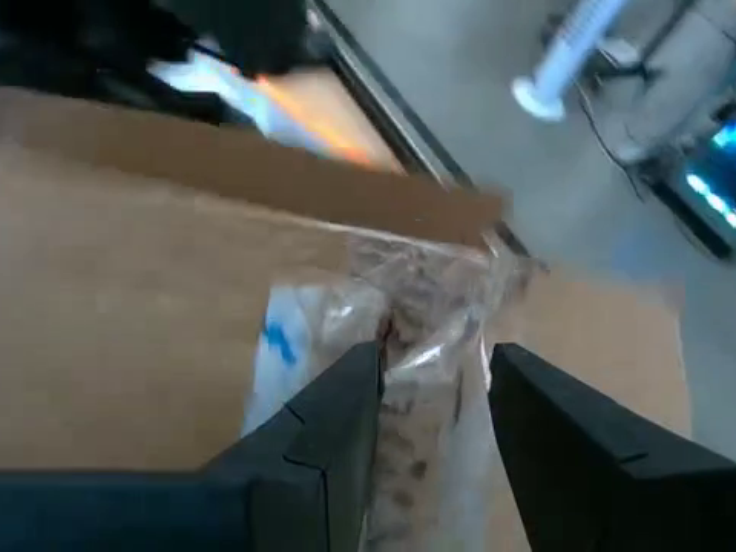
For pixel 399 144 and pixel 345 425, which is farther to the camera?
pixel 399 144

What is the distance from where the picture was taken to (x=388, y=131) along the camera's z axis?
681 mm

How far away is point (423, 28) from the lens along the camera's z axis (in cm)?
261.9

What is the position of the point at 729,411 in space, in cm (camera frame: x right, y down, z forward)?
(131.8, 49.5, 175.3)

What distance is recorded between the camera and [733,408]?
1.77 m

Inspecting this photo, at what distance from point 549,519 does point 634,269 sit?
224.5 cm

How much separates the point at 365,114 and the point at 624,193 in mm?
2029

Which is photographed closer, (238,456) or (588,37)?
(238,456)

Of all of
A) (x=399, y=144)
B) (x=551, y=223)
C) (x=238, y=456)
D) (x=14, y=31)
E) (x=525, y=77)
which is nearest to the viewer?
(x=238, y=456)

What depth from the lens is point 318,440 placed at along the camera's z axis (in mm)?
64

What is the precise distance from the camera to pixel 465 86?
243.2 centimetres

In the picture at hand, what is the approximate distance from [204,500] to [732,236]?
2.82 m

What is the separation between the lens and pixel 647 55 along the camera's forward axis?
8.838ft

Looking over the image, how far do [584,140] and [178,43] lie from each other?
2615mm

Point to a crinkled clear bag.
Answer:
[407,331]

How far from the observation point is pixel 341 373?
8.8 cm

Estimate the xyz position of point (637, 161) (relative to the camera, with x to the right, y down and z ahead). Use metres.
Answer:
(1.372, -0.582, 2.476)

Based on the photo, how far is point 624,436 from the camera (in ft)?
0.21
